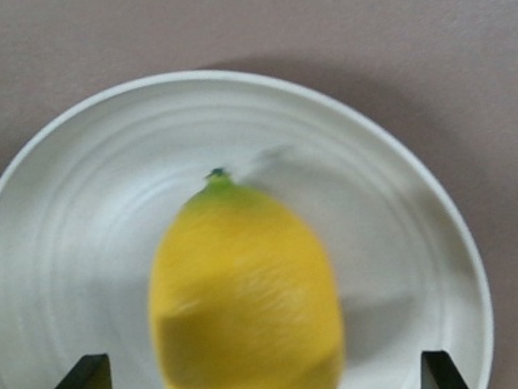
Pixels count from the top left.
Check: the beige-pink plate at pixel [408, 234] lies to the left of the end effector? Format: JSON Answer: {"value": false}
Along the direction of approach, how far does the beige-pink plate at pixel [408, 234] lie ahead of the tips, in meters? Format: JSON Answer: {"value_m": 0.041}
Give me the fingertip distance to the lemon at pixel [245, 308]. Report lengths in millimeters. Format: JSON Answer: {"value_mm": 21}
